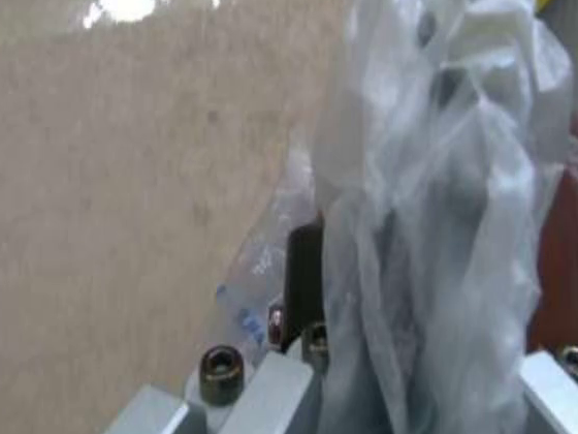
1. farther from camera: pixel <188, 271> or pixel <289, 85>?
pixel <289, 85>
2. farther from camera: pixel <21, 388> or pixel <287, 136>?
pixel <287, 136>
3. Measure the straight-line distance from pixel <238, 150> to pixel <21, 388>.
~260 mm
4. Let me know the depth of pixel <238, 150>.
~548 mm
